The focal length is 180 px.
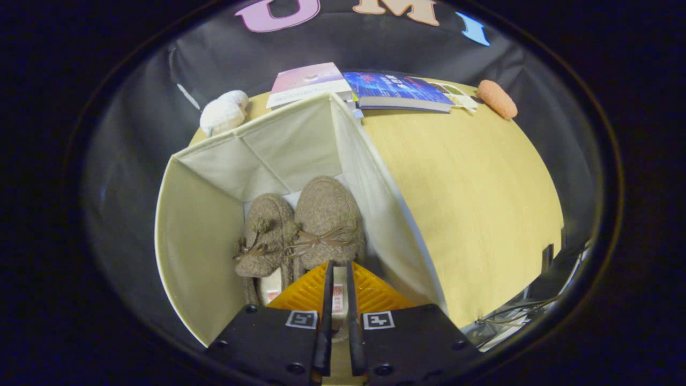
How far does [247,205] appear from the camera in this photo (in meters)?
0.248

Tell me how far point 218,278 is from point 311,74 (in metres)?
0.486

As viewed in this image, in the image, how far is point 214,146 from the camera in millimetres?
126

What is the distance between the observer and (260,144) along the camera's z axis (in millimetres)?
147

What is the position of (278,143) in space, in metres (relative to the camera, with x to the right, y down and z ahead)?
(-0.068, -0.064, 0.157)

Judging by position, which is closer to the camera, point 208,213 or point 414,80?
point 208,213

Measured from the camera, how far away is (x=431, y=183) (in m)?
0.284

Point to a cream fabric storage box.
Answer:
[195,236]

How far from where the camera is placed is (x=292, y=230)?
19.4 centimetres

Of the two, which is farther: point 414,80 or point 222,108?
point 414,80

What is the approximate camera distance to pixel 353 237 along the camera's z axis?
17.7 centimetres

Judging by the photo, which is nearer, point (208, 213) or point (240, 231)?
point (208, 213)

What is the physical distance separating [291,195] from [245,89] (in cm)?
69.6

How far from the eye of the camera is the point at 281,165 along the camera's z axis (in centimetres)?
19.0

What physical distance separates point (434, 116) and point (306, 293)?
47.6 centimetres

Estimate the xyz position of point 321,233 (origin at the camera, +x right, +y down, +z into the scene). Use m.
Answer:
(-0.027, 0.040, 0.181)

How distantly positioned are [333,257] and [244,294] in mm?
153

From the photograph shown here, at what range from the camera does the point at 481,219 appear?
24.5 centimetres

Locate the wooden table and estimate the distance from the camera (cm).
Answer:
[471, 193], 26.7 cm
